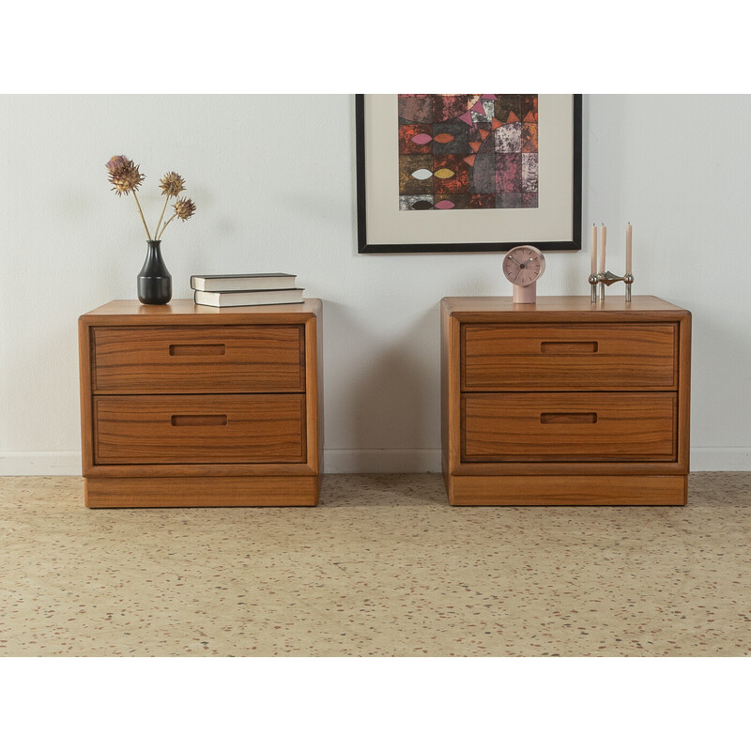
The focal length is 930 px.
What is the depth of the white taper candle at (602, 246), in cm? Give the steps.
Endpoints: (602, 224), (601, 273)
Real size ≈ 15.9 cm
Size in pixels = √((602 - 601)² + (273 - 224)²) = 49 px
Distance from the camera = focal length × real size / size in pixels = 930 × 15.9 / 49 = 301.8 cm
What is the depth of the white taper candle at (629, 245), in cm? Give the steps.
Endpoints: (628, 223), (628, 275)
Real size ≈ 16.4 cm
Size in pixels = 275 - 223 = 52 px
Distance from the camera = focal length × real size / size in pixels = 930 × 16.4 / 52 = 293.3 cm
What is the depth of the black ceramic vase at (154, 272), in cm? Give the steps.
Endpoints: (154, 240), (154, 305)
Real size ≈ 21.1 cm
Size in pixels = 305 - 240 = 65 px
Distance from the camera = focal length × real size / size in pixels = 930 × 21.1 / 65 = 301.9 cm
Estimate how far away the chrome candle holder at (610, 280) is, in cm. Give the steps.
Endpoints: (588, 280), (633, 280)
Real size ≈ 14.7 cm
Size in pixels = 633 - 588 = 45 px
Distance from the camera = focal length × real size / size in pixels = 930 × 14.7 / 45 = 303.8 cm
